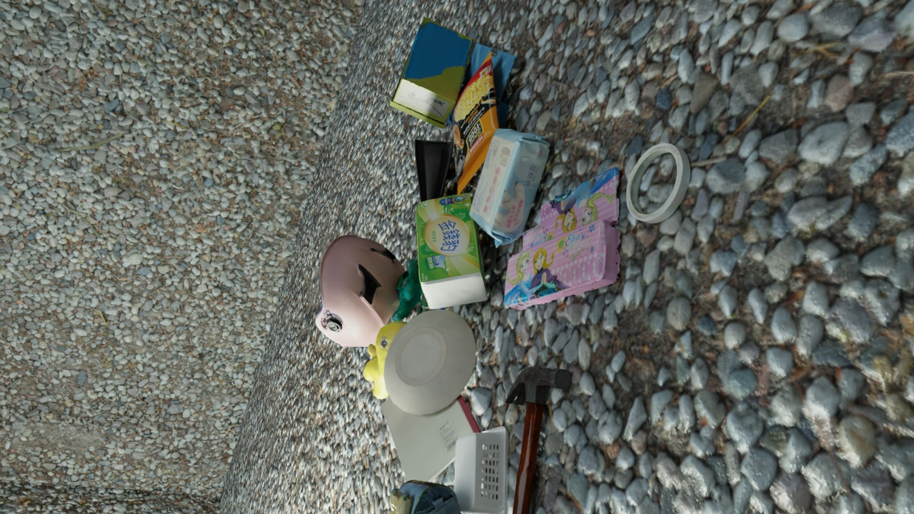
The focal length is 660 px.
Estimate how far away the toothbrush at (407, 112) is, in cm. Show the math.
Edge pixels: (377, 94), (445, 125)
Physical span parallel to the image plane ≈ 15.9 cm
Span in pixels = √((445 − 377)² + (125 − 94)²) = 75 px
Depth = focal length × physical span ÷ span in pixels = 660 × 15.9 ÷ 75 = 139.9 cm
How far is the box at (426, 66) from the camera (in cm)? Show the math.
Edge pixels: (451, 30), (417, 118)
Physical span parallel to the image plane ≈ 19.3 cm
Span in pixels = √((451 − 417)² + (118 − 30)²) = 94 px
Depth = focal length × physical span ÷ span in pixels = 660 × 19.3 ÷ 94 = 135.5 cm
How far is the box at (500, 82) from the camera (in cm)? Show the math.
Edge pixels: (511, 54), (501, 126)
Physical span parallel to the image plane ≈ 14.1 cm
Span in pixels = √((511 − 501)² + (126 − 54)²) = 73 px
Depth = focal length × physical span ÷ span in pixels = 660 × 14.1 ÷ 73 = 127.5 cm
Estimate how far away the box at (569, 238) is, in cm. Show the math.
Edge pixels: (616, 167), (505, 305)
Physical span parallel to the image plane ≈ 24.4 cm
Span in pixels = √((616 − 505)² + (305 − 167)²) = 177 px
Depth = focal length × physical span ÷ span in pixels = 660 × 24.4 ÷ 177 = 91.0 cm
